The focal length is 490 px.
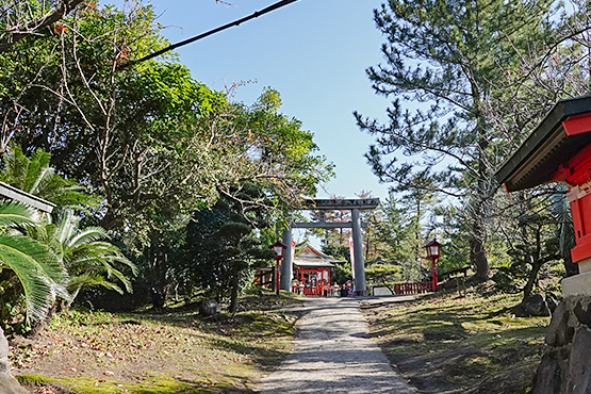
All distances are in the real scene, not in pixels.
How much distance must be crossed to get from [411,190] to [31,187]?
1323 centimetres

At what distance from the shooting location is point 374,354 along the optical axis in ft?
33.2

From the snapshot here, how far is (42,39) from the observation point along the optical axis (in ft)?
36.0

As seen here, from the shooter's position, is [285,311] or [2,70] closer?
[2,70]

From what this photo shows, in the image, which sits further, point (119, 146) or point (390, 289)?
point (390, 289)

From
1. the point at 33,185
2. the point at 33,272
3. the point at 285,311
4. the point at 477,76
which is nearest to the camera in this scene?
the point at 33,272

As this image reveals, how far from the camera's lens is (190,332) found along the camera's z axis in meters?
12.0

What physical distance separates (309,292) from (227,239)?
16301 millimetres

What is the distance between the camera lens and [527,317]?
1172 cm

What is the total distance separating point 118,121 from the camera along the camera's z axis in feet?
41.0

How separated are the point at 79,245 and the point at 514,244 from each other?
11.4 meters

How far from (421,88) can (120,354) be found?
13008mm

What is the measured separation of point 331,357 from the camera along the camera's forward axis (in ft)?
32.5

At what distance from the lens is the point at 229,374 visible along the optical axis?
8.35 m

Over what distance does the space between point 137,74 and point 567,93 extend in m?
9.39

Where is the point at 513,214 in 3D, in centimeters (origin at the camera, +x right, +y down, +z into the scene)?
(533, 43, 1190)

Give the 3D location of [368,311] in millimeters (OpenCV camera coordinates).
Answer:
(2795, 4352, 18491)

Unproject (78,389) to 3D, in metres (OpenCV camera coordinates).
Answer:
(-2.73, 2.42, 6.14)

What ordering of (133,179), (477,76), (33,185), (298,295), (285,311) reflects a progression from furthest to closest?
(298,295)
(285,311)
(477,76)
(133,179)
(33,185)

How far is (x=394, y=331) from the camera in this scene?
12941 mm

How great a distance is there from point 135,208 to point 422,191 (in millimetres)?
11080

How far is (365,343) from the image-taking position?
11692 mm

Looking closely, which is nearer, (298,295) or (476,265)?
(476,265)
